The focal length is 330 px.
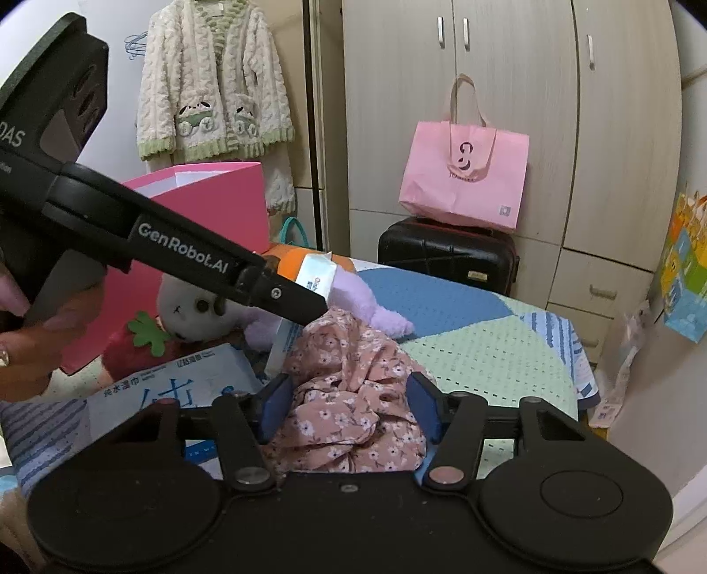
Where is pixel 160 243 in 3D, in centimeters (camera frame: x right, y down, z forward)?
(-5.8, -2.0, 8.9)

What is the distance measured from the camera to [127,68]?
0.967 metres

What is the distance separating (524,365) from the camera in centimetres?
21.7

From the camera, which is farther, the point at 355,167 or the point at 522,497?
the point at 355,167

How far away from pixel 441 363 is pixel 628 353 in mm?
878

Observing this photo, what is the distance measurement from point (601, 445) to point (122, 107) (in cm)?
178.0

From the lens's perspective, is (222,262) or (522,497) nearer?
(522,497)

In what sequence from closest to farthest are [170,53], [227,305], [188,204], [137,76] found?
[227,305]
[188,204]
[170,53]
[137,76]

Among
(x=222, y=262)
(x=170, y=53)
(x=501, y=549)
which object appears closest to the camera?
(x=501, y=549)

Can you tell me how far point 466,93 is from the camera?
727 millimetres

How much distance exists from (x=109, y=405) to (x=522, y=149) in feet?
2.920

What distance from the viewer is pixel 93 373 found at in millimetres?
209

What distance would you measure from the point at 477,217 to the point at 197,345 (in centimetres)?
71.5

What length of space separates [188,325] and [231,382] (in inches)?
2.43

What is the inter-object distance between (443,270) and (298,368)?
708 mm

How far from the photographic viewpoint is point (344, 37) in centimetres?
78.5

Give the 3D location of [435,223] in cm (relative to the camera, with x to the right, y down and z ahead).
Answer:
(24.2, -22.9, 86.9)

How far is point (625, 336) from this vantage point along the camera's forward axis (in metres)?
0.721

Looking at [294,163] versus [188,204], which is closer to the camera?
[188,204]

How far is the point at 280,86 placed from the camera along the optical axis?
96.9 cm

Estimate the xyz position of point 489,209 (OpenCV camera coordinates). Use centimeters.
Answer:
(34.4, -23.5, 72.7)

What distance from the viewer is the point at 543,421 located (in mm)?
77

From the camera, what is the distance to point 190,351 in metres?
0.223
